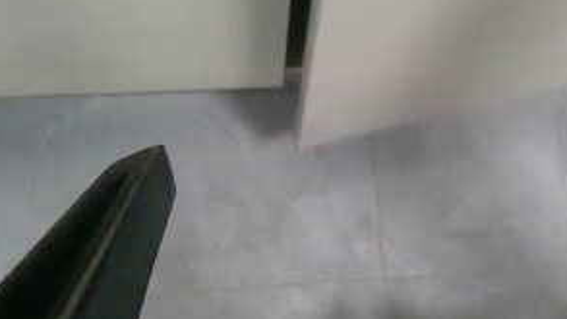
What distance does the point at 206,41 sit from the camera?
652mm

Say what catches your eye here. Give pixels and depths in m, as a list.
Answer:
- floor tiles [326, 281]: 0.789 m

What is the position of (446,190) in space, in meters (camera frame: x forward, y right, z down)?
(0.836, 0.221, 0.041)

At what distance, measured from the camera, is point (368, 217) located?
819 mm

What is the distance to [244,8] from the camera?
23.66 inches

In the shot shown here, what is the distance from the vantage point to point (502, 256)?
80.9 cm

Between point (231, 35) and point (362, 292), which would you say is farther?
point (362, 292)

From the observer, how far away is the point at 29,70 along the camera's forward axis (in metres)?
0.677

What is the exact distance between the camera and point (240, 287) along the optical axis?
2.568ft

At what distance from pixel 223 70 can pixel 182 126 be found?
0.155 m

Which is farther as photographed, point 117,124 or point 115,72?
point 117,124

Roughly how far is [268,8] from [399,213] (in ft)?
1.141

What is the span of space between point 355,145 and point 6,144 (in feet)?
1.423

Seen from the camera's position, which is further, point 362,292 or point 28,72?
point 362,292

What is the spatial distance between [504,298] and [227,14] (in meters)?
0.498

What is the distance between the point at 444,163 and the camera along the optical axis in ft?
2.784

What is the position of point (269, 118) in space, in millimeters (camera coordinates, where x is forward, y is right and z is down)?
(855, -16, -54)

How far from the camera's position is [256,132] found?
33.37 inches
